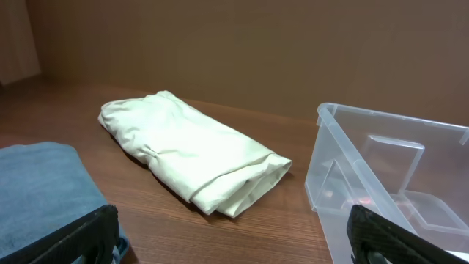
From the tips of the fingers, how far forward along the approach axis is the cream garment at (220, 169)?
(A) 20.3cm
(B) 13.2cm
(A) 20.3cm
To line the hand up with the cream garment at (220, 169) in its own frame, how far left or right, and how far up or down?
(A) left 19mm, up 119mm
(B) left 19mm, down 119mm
(B) left 19mm, down 119mm
